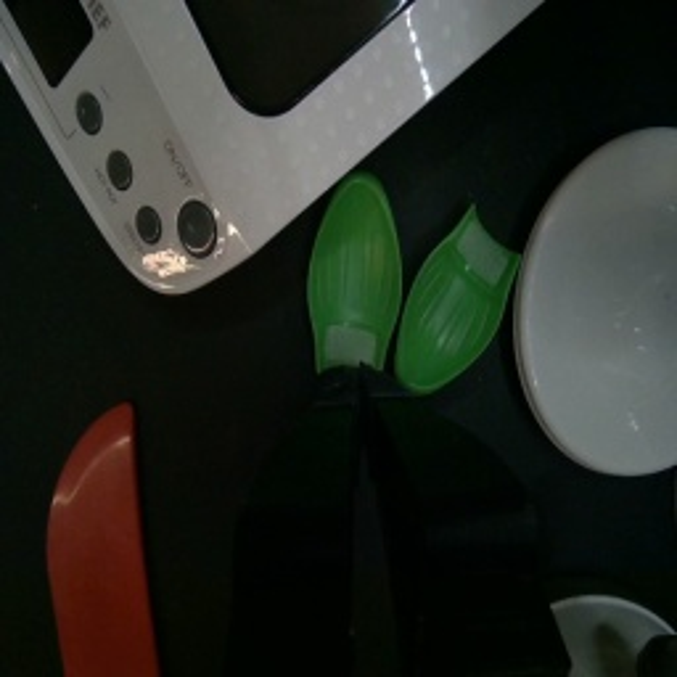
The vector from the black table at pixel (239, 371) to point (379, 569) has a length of 0.086 m.
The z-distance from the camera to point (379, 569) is 0.175 m.
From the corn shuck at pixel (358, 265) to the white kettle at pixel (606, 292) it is 0.097 m.
